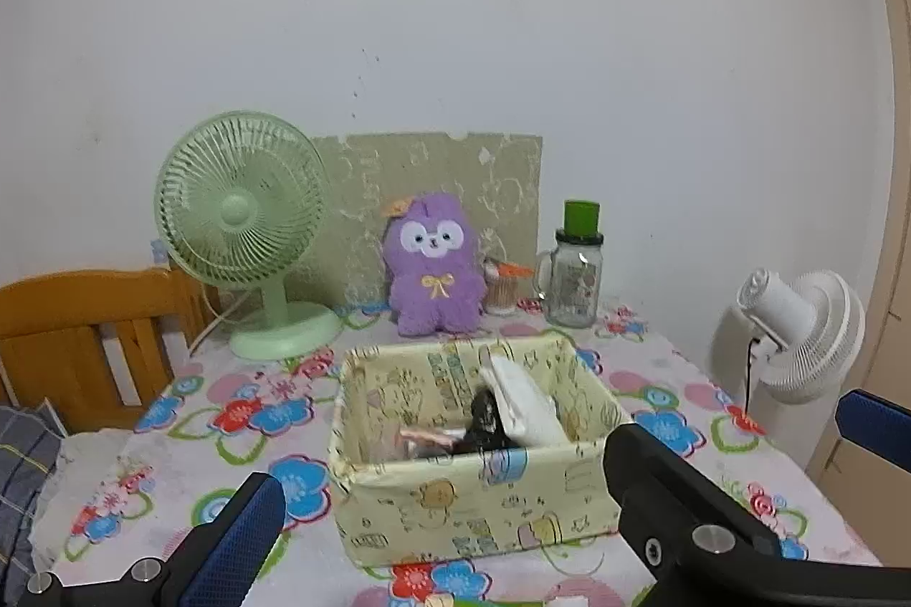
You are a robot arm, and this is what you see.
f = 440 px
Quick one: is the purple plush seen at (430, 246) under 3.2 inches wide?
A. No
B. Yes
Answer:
A. No
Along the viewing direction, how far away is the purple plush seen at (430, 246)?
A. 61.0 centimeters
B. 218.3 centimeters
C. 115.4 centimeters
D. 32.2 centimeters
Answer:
A. 61.0 centimeters
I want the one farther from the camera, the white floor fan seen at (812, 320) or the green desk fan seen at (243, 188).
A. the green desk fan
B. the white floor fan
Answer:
B. the white floor fan
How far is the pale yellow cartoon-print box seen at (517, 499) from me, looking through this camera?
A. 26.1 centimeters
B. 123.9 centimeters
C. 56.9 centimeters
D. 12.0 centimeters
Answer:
A. 26.1 centimeters
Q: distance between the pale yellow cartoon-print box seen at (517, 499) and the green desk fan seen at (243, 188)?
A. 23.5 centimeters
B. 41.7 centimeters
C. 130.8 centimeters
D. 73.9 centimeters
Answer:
B. 41.7 centimeters
